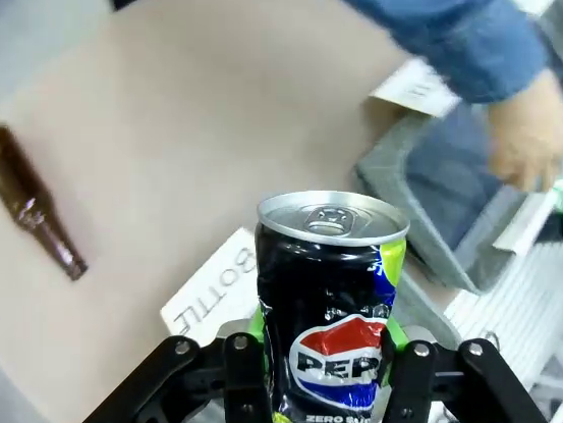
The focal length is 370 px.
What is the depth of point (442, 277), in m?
0.435
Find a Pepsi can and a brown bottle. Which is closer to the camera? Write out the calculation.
Pepsi can: pixel (329, 246), depth ≈ 10.8 cm
Brown bottle: pixel (12, 176), depth ≈ 30.5 cm
Compare the depths: 10.8 < 30.5
Answer: Pepsi can
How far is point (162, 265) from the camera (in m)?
0.391
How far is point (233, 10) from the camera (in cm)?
43.0
